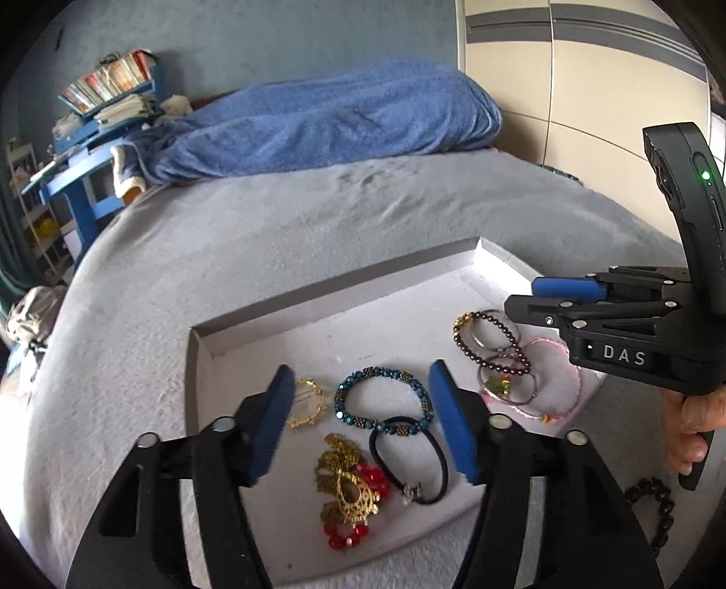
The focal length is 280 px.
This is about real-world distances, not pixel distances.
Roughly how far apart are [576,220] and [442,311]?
412 mm

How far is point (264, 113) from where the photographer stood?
808 millimetres

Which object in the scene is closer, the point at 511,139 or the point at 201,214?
the point at 201,214

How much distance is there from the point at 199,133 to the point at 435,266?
0.888 meters

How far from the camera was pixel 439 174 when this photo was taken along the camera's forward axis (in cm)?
59.8

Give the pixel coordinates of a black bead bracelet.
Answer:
[658, 512]

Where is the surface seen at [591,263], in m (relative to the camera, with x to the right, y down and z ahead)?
(0.324, -0.052, 0.297)

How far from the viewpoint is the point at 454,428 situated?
7.9cm

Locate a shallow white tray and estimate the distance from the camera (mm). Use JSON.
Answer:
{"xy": [327, 290], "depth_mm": 227}

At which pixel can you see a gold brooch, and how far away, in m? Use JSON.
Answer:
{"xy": [309, 403], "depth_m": 0.178}

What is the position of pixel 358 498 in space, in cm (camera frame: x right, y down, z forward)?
(-0.2, 10.9, 12.5)

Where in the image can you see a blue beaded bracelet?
(386, 376)

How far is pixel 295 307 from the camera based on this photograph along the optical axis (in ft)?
0.726

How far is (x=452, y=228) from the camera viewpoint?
378mm

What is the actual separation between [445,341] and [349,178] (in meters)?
0.483

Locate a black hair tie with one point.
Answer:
[436, 449]

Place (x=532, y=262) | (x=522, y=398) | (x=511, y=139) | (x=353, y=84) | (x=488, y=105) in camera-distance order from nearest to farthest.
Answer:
(x=522, y=398), (x=532, y=262), (x=488, y=105), (x=353, y=84), (x=511, y=139)

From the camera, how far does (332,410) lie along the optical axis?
0.175 meters

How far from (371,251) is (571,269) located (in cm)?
26.5

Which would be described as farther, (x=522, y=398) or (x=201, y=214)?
(x=201, y=214)

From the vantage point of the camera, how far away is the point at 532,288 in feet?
0.586

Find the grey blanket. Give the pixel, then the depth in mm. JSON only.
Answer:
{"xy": [272, 235], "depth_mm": 379}

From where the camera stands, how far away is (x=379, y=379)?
0.192 meters
